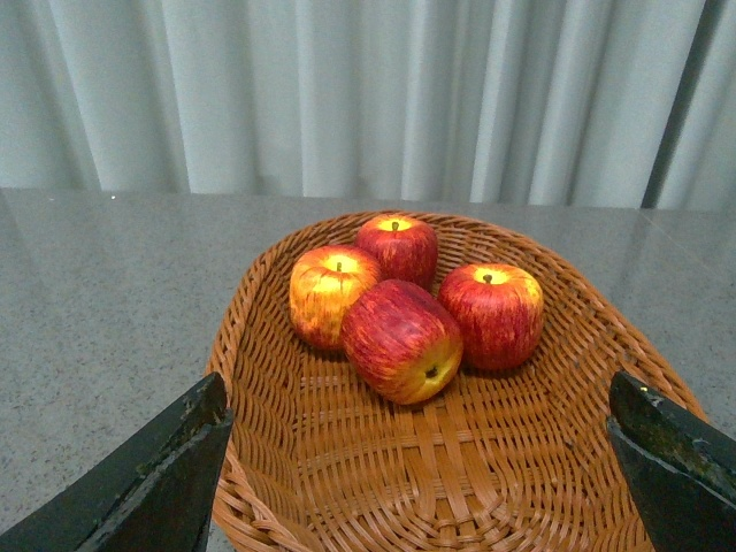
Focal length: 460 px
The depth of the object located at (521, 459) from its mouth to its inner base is 2.2 inches.
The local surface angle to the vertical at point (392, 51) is 0 degrees.
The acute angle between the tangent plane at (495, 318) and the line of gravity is 23 degrees.
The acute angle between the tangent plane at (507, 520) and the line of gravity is 87 degrees.
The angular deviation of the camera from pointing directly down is 61 degrees.
